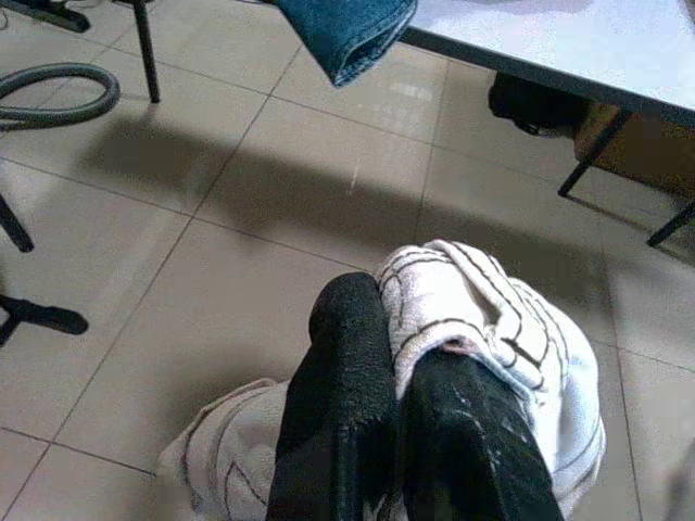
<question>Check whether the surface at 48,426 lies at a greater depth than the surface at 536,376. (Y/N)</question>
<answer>Y</answer>
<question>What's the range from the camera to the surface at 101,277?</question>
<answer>The surface at 101,277 appears at a camera distance of 949 mm.</answer>
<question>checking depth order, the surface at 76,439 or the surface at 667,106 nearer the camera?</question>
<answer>Between the surface at 76,439 and the surface at 667,106, the lens is nearest to the surface at 667,106.</answer>
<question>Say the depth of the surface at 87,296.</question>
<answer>In camera coordinates, the surface at 87,296 has a depth of 923 mm.</answer>
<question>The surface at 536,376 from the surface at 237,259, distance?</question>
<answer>In the real scene, the surface at 536,376 and the surface at 237,259 are separated by 1001 mm, point to point.</answer>
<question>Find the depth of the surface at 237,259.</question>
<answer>Looking through the camera, the surface at 237,259 is about 1033 mm away.</answer>
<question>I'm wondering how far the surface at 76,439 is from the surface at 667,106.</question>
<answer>The actual distance between the surface at 667,106 and the surface at 76,439 is close to 952 mm.</answer>
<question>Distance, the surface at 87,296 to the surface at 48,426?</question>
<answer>The straight-line distance between the surface at 87,296 and the surface at 48,426 is 259 mm.</answer>
